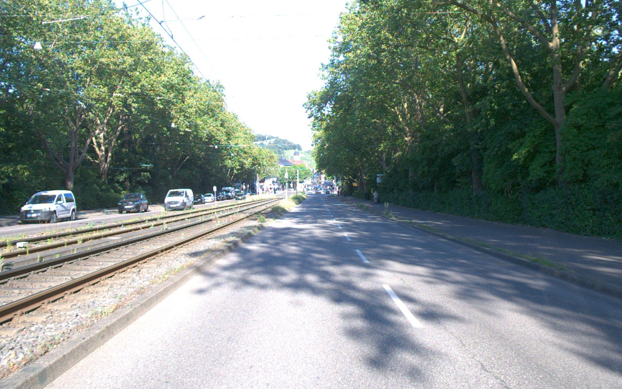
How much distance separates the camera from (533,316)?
7004 mm

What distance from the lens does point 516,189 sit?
25.5 m

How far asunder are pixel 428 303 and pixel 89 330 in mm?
4513

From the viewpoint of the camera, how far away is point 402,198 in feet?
179

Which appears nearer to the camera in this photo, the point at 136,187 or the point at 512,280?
the point at 512,280

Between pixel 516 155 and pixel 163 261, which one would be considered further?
pixel 516 155

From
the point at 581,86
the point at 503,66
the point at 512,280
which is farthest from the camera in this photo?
the point at 581,86

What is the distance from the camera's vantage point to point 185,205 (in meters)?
49.4

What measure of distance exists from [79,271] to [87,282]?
7.46 ft

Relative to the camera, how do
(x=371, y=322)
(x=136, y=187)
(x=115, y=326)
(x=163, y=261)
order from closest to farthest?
(x=115, y=326) → (x=371, y=322) → (x=163, y=261) → (x=136, y=187)

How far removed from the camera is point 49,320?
20.8 ft

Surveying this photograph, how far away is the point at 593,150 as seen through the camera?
684 inches

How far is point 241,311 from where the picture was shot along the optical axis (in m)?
7.15

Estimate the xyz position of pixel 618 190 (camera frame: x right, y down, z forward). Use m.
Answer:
(9.26, -0.10, 16.04)

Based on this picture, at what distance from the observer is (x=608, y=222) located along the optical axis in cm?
1639

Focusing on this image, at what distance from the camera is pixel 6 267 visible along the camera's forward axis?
9.95 meters

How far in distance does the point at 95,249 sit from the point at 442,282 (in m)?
9.17

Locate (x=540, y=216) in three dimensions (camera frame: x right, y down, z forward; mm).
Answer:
(9412, 857, 21958)

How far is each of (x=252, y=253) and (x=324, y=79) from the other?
3934 centimetres

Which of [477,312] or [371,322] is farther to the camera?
[477,312]

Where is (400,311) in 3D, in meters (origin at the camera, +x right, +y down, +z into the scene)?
(1.19, 1.48, 7.16)

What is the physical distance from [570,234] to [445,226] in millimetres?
7022

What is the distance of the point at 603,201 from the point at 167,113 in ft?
155
